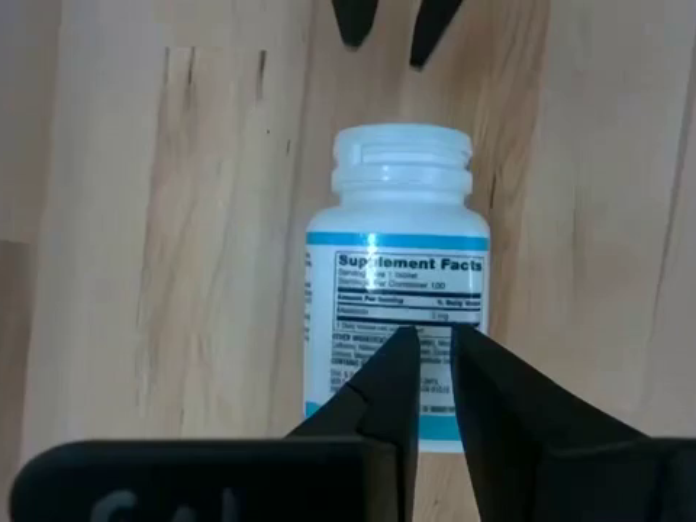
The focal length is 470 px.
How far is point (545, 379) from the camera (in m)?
0.08
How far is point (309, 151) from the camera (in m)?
0.16
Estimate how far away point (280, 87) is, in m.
0.16
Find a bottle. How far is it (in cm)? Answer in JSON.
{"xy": [396, 244], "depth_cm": 11.6}
